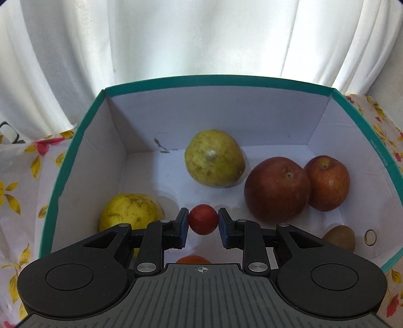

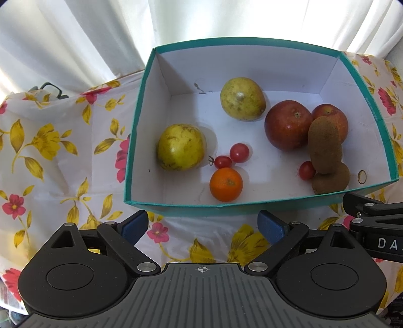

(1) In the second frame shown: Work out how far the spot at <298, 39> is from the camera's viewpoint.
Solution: Close to 12.9 inches.
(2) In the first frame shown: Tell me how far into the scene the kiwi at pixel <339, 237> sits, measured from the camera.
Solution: Roughly 5.6 inches from the viewpoint.
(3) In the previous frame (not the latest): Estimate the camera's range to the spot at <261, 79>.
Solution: 7.3 inches or so.
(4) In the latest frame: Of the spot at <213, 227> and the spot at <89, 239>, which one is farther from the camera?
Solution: The spot at <213, 227> is further away.
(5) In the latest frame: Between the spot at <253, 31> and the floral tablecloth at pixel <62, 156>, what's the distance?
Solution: Estimated: 17.4 inches.
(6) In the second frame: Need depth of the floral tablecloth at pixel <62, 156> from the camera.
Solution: The depth is 10.3 inches.
